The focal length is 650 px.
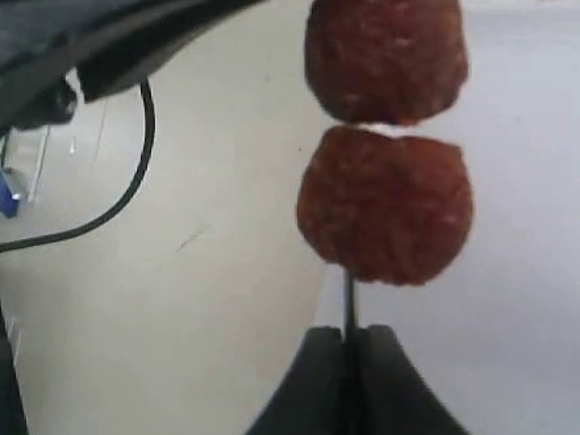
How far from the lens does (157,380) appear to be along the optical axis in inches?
18.98

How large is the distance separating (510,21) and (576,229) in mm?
84

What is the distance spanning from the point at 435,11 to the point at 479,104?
0.481ft

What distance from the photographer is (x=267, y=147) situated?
38.2cm

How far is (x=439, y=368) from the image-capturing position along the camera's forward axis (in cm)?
23.0

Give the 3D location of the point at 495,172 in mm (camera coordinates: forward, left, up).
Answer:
(219, -71, 15)

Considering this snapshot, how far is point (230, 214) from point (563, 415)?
0.866 feet

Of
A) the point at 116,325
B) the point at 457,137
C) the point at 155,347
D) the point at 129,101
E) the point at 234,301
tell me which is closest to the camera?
the point at 457,137

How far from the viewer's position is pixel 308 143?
34.2 centimetres

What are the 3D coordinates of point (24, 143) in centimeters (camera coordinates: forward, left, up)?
(106.0, 41.7, 11.7)

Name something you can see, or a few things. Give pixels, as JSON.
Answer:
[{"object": "bare skewer", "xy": [349, 298]}]

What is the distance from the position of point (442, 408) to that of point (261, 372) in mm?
270

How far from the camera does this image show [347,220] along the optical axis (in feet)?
0.317

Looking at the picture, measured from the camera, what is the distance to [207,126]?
47.4 cm

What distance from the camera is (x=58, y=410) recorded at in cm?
71.6

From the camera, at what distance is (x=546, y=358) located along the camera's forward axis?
7.53 inches

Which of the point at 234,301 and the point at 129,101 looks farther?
the point at 129,101

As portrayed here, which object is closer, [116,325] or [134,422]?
[134,422]
